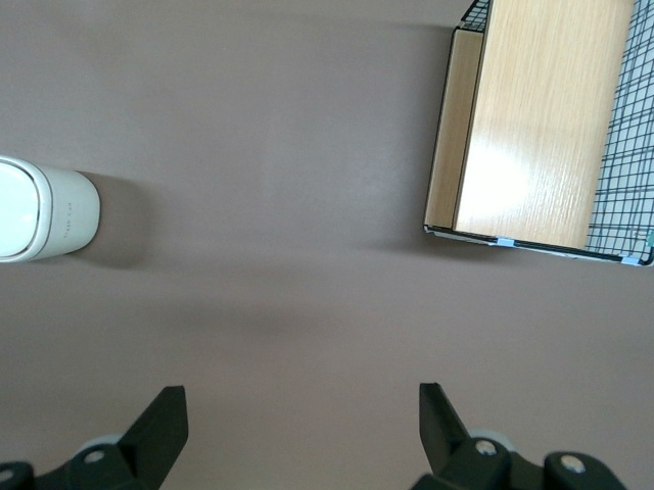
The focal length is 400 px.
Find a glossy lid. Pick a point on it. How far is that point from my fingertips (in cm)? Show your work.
Where the fingertips would meet: pixel (306, 380), depth ~ 15.5 cm
Glossy lid: pixel (18, 196), depth ~ 46.5 cm
Ahead = object depth - fingertip depth = 46.5 - 15.5 = 31.0 cm
Right of the fingertips ~ -36.3 cm
Down from the fingertips ~ -11.2 cm
Straight-line distance = sqrt(ahead**2 + right**2 + down**2) = sqrt(31.0**2 + (-36.3)**2 + (-11.2)**2) = 49.0 cm
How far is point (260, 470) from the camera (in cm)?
63.6
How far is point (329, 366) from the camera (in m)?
0.623
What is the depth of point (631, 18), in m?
0.430
